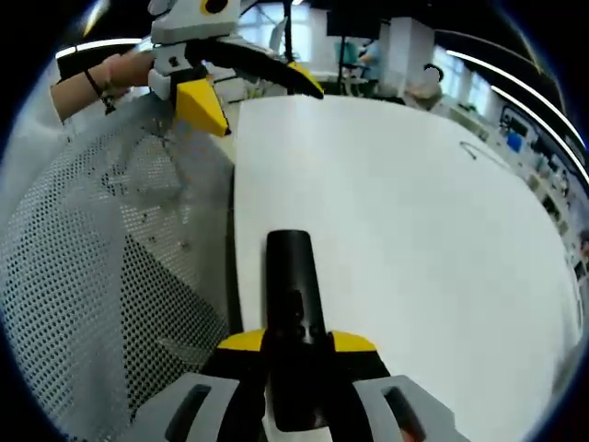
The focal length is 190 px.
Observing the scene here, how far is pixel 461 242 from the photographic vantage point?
0.566 feet

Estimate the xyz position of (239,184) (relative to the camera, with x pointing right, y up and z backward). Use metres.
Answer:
(-0.069, 0.064, -0.229)

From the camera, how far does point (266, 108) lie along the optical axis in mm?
463

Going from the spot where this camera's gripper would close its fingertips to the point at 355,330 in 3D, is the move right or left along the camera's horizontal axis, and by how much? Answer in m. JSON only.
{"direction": "right", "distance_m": 0.032}

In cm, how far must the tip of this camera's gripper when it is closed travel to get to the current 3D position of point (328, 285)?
3.0

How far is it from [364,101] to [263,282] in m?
0.756

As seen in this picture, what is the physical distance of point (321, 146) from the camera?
29.3 centimetres

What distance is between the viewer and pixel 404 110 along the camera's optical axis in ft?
1.856

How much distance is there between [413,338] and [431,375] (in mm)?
38

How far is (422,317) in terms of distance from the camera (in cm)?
12.7

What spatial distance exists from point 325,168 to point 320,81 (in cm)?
196.6

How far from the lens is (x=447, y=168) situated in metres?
0.284

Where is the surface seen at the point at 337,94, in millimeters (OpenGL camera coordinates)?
(413, 1418, -1538)

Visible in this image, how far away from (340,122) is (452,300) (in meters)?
0.405

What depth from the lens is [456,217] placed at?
198mm

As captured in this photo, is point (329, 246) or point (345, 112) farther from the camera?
point (345, 112)

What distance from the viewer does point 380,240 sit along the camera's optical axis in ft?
0.576

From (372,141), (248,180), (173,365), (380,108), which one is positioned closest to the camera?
(173,365)

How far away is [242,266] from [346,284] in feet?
0.285

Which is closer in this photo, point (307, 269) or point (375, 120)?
point (307, 269)

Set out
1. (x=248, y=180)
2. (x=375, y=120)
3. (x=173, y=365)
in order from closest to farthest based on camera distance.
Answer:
(x=173, y=365), (x=248, y=180), (x=375, y=120)

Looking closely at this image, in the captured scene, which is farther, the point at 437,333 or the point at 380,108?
the point at 380,108

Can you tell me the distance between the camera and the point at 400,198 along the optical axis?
0.215 m

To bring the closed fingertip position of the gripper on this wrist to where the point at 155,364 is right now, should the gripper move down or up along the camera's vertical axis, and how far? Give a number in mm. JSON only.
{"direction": "down", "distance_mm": 28}

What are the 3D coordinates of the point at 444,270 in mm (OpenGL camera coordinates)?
(148, -34, -152)

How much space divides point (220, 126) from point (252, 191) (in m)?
0.131

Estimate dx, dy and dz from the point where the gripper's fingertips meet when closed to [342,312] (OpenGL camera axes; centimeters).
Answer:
(2.4, -0.1, -0.7)
